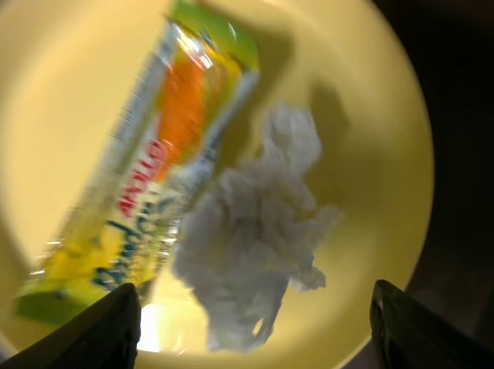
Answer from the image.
- If a strip of tape covers one side edge of the picture far enough to hide the white tissue at column 253, row 234 but not the snack wrapper at column 110, row 248, which edge is it on: right or left? Format: JSON
- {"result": "right"}
- If crop_x is updated from the white tissue at column 253, row 234's center x to the snack wrapper at column 110, row 248's center x, does the crop move toward the left or right? Format: JSON
- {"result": "left"}
- With the least rotation, the arm should get the pale yellow plate at column 44, row 69 off the edge of the image. Should the camera yaw right or left? Format: JSON
- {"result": "right"}
